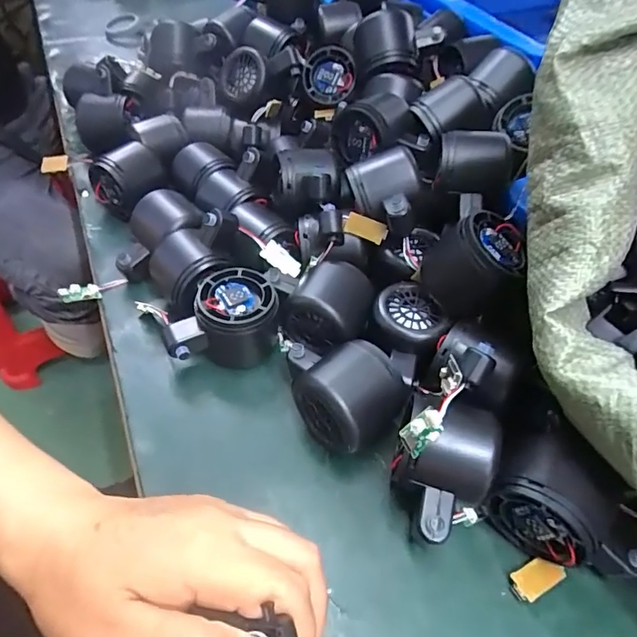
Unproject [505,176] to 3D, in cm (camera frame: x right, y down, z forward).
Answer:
(13.9, -10.6, 36.6)

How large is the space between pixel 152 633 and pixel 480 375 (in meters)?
0.204

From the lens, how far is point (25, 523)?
0.679ft

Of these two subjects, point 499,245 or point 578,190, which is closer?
point 578,190

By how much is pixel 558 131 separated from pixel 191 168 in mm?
317

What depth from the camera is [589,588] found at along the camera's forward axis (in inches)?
10.71

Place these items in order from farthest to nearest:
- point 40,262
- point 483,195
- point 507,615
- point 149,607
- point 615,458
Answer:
1. point 40,262
2. point 483,195
3. point 507,615
4. point 615,458
5. point 149,607

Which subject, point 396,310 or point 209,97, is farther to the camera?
point 209,97

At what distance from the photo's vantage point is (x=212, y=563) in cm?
18.9

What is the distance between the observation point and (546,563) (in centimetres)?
27.3

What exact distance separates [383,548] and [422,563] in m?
0.023

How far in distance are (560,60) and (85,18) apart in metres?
0.892

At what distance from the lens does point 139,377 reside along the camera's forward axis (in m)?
0.347

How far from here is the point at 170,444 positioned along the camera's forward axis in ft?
1.067

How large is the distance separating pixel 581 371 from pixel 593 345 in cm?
1.7

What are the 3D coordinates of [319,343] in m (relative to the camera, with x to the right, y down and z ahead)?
(0.000, 0.018, 0.352)

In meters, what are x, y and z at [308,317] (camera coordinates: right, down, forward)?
(-0.007, -0.001, 0.343)

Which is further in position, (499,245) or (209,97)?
(209,97)

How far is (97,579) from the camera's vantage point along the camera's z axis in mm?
179

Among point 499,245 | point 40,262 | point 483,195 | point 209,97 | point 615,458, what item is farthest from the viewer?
point 40,262

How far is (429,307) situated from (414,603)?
18.3 cm

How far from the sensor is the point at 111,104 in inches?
20.31

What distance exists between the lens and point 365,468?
0.312m
